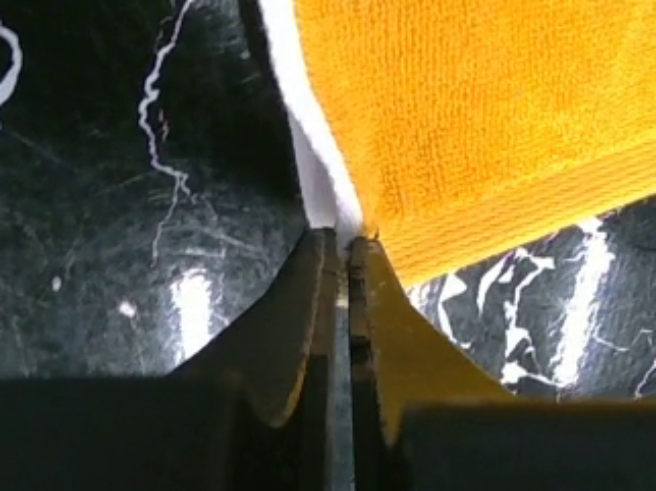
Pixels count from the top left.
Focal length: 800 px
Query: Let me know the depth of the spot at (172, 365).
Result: 8.8 cm.
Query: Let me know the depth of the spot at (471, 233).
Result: 16.8 cm.
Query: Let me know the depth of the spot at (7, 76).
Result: 12.3 cm.
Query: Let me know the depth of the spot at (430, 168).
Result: 15.4 cm.
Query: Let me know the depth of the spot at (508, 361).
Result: 8.9 cm.
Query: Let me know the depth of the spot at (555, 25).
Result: 14.4 cm.
